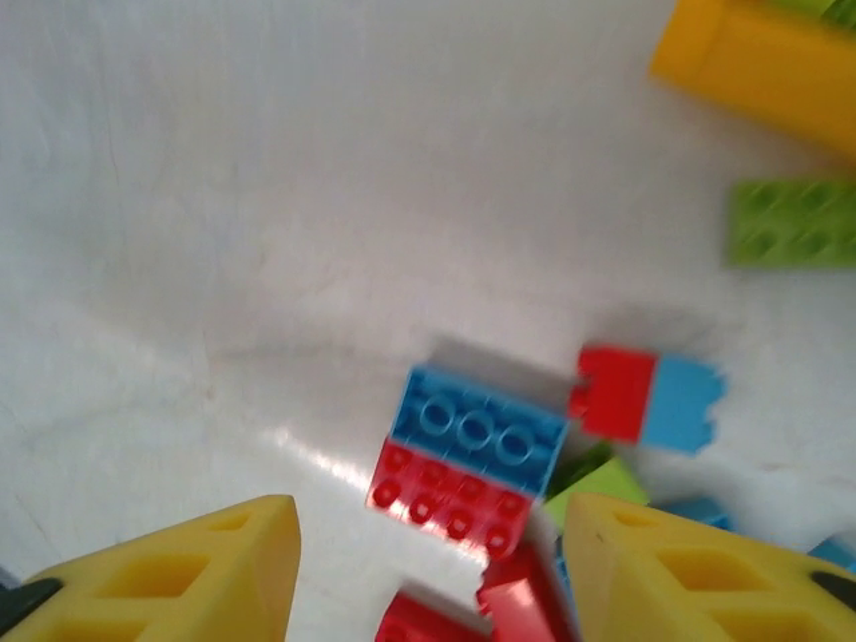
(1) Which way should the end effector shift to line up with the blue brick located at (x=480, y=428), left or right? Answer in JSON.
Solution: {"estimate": "right"}
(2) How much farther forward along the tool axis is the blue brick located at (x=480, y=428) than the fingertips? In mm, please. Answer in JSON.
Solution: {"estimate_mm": 99}
